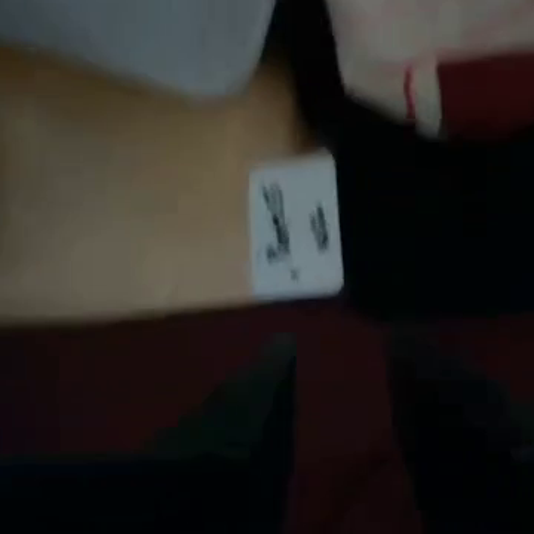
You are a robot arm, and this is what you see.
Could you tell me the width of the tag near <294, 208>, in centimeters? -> 3.2cm
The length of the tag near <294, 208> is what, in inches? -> 2.0in
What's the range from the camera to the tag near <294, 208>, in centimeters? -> 17.8cm
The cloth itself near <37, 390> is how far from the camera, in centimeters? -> 15.8cm
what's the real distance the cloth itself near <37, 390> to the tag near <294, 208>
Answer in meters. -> 0.108m
